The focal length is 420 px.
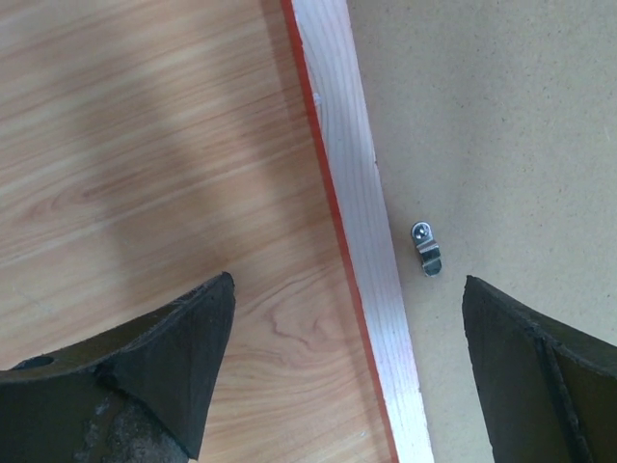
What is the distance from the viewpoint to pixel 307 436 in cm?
18.6

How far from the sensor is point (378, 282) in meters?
0.145

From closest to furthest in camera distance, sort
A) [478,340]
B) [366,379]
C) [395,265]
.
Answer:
1. [478,340]
2. [395,265]
3. [366,379]

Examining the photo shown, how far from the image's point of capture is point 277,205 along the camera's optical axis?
0.149 m

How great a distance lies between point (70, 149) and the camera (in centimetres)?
13.3

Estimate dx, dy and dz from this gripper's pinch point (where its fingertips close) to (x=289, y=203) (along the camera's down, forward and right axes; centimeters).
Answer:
(-2.9, 0.0, -2.0)

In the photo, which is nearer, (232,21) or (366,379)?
(232,21)

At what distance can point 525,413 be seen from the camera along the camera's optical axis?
0.090 meters

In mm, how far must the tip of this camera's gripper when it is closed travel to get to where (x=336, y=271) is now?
14

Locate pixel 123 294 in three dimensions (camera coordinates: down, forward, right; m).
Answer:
(0.022, 0.151, -0.064)

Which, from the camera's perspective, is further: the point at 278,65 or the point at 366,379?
the point at 366,379

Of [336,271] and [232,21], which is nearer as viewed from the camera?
[232,21]

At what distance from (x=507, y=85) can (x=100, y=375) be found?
14.5cm

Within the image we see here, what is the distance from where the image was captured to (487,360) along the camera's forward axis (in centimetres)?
11.6

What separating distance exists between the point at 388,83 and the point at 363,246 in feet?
0.176

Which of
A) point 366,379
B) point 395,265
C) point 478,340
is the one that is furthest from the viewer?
point 366,379

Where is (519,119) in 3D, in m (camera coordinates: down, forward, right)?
(-0.041, 0.144, 0.076)

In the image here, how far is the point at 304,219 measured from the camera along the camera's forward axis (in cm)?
15.2

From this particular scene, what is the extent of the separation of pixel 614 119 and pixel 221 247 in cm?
15.7

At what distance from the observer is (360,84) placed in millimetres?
122

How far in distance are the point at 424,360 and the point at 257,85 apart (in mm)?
127

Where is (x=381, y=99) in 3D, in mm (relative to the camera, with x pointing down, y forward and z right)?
(-43, 134, 24)

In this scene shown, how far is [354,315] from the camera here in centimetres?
17.0

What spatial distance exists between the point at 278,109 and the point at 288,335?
0.283 feet

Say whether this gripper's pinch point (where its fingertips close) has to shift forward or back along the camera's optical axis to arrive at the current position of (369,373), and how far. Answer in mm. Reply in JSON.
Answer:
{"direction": "forward", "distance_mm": 32}

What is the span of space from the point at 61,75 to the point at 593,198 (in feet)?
0.632

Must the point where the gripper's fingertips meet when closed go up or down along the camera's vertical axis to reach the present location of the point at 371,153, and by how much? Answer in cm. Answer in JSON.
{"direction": "up", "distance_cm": 4.3}
